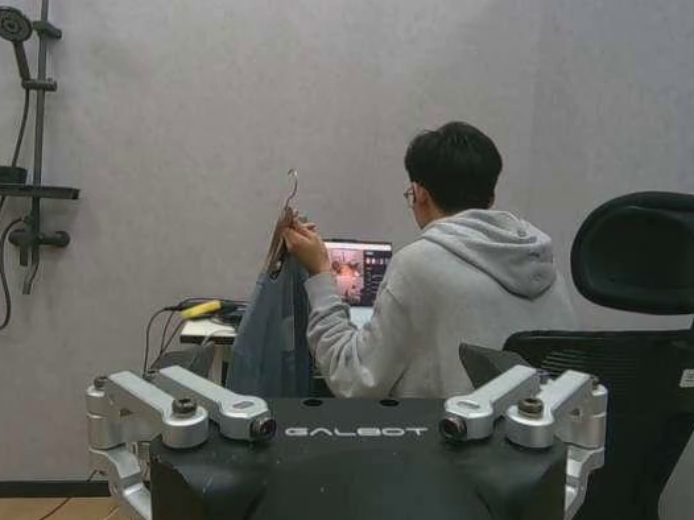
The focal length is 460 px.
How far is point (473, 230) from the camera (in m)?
0.864
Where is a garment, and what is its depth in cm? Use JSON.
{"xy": [479, 280], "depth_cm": 81.4}
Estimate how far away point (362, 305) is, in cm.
159.4
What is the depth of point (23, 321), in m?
1.638
